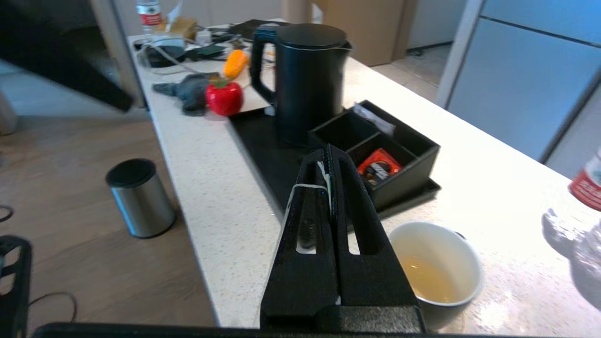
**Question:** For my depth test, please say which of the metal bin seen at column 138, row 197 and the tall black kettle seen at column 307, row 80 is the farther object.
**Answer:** the metal bin

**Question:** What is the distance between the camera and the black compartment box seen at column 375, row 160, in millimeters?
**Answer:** The black compartment box seen at column 375, row 160 sits about 467 mm away.

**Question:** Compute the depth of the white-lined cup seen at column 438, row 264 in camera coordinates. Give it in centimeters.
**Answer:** Roughly 31.2 cm from the viewpoint.

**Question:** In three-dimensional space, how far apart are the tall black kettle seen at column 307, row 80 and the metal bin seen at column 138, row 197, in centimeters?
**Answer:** Straight line: 115.8 cm.

